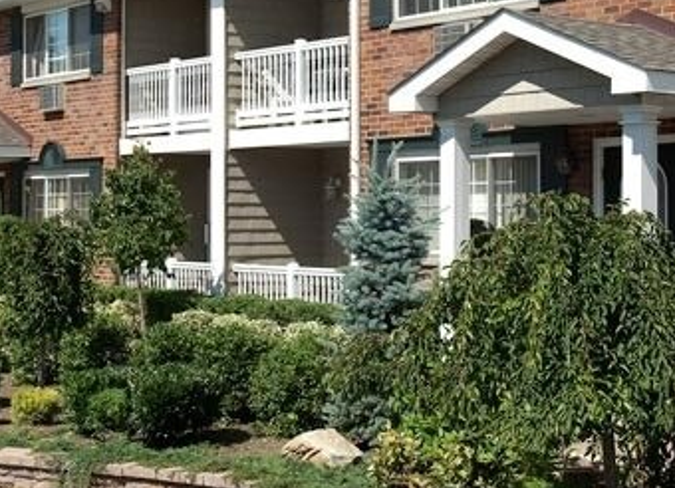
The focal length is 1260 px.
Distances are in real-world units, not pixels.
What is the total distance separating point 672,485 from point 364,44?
372 inches

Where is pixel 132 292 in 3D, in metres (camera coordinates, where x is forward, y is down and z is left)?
(18.72, 0.71, 3.04)

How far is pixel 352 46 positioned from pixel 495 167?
8.73 ft

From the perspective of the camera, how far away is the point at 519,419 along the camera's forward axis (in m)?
6.76

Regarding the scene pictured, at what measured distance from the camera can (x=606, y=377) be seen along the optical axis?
668cm

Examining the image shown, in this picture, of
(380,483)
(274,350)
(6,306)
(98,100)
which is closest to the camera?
(380,483)

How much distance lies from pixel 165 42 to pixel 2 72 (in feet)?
14.1

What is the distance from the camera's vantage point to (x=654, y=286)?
22.1 ft

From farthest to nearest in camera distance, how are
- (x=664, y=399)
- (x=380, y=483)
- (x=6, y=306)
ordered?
(x=6, y=306) > (x=380, y=483) > (x=664, y=399)

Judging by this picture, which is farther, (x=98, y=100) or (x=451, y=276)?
(x=98, y=100)

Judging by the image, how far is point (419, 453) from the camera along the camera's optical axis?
29.1ft

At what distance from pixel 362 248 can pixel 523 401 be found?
5.21 m

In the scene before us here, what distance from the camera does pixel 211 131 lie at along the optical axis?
61.6ft

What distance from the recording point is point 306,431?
35.8 feet

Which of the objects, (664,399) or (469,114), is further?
(469,114)

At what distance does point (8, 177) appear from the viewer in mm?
23490

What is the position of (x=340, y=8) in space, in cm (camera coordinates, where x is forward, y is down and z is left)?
(1970, -372, -5)

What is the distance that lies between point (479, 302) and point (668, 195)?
6.85 metres

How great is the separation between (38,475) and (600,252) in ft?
19.1

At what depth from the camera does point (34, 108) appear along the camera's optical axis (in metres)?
22.7

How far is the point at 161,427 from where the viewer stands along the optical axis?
10.7 meters

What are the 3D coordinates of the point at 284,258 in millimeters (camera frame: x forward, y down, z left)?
(19228, 219, 802)

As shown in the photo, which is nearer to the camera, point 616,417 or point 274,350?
point 616,417
